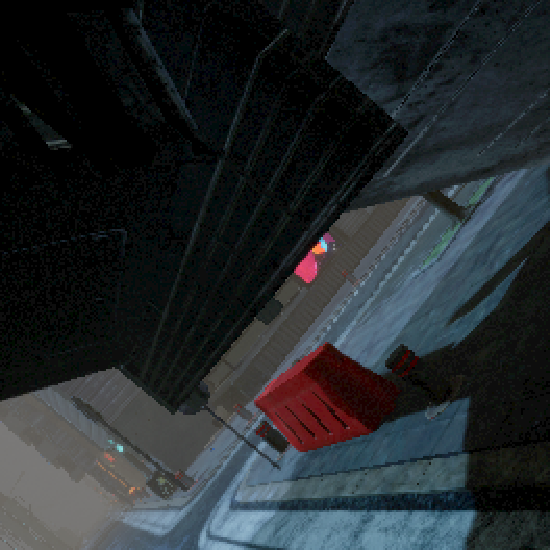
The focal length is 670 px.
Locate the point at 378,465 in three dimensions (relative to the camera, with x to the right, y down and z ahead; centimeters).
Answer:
(91, 164, 564)

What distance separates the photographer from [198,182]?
2.78 metres

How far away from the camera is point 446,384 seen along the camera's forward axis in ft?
17.3

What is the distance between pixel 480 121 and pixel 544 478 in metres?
3.75

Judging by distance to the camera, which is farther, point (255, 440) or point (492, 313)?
point (255, 440)

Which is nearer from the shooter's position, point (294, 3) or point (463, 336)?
point (294, 3)

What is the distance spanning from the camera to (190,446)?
79.5 ft

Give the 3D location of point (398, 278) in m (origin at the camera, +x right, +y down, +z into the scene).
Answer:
(2.42, 0.06, 12.55)

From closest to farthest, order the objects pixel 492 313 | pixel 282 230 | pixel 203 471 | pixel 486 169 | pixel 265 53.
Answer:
pixel 265 53 → pixel 282 230 → pixel 492 313 → pixel 486 169 → pixel 203 471

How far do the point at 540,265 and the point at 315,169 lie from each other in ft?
13.4

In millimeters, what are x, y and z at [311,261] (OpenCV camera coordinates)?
(1395, -465, 23273)

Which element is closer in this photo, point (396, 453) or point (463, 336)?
point (396, 453)

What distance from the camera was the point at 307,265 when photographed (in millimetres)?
23191

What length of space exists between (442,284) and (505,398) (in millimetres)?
4470

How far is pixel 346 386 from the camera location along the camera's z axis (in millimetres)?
6536

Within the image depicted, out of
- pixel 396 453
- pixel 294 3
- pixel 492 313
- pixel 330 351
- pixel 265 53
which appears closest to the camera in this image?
pixel 265 53

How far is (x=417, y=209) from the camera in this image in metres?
20.0

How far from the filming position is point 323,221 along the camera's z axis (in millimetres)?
2390

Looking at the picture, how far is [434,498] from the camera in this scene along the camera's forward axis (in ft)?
14.2

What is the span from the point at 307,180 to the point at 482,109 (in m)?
4.06

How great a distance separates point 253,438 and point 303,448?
20.6ft

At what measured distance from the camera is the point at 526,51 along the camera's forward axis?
4917 mm

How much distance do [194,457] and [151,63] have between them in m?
23.3
